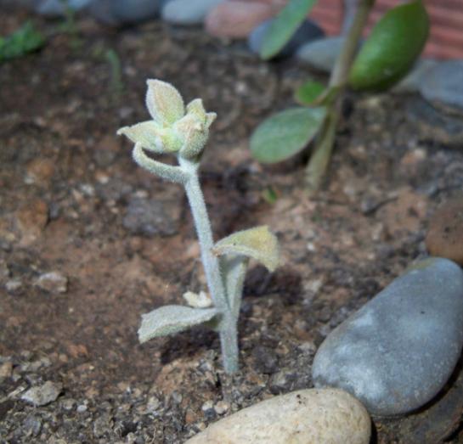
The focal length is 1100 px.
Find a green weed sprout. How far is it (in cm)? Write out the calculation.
Location: (214, 255)
Endpoints: (163, 82), (232, 370)
Apparent size = sqrt((232 - 163)^2 + (370 - 82)^2) = 296 px
Physical size: about 10.6 cm
Distance = focal length * physical size / apparent size = 1100 * 10.6 / 296 = 39.4 cm
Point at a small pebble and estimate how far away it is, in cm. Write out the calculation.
Location: (294, 421)
Endpoints: (185, 443), (367, 414)
Apparent size = sqrt((367 - 185)^2 + (443 - 414)^2) = 184 px
Physical size: about 6.5 cm
Distance = focal length * physical size / apparent size = 1100 * 6.5 / 184 = 38.9 cm
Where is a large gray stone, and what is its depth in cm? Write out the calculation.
Location: (293, 42)
Endpoints: (247, 41), (324, 33)
Apparent size = sqrt((324 - 247)^2 + (41 - 33)^2) = 77 px
Physical size: about 4.5 cm
Distance = focal length * physical size / apparent size = 1100 * 4.5 / 77 = 64.3 cm
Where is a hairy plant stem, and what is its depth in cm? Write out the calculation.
Location: (212, 266)
Endpoints: (185, 160), (234, 370)
Apparent size = sqrt((234 - 185)^2 + (370 - 160)^2) = 216 px
Physical size: about 8.0 cm
Distance = focal length * physical size / apparent size = 1100 * 8.0 / 216 = 40.7 cm
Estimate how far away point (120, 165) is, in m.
0.565
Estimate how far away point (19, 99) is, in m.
0.617
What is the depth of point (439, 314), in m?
0.432
